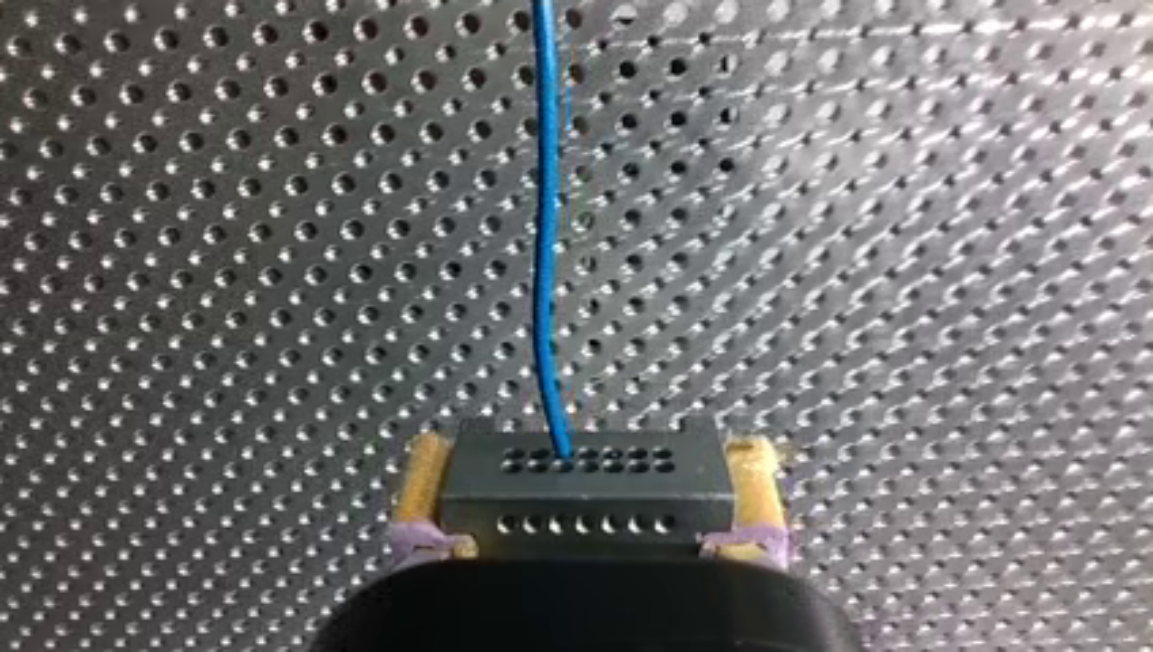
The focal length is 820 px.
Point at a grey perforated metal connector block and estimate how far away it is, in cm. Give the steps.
Location: (621, 501)
Edges: (444, 490), (729, 486)
Size in the image = √((729 − 444)² + (490 − 486)²) = 285 px
True size ≈ 3.9 cm
Depth = focal length × true size / size in the image = 820 × 3.9 / 285 = 11.2 cm
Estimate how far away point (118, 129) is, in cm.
33.8
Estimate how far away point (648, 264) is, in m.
0.357
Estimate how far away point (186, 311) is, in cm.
37.0
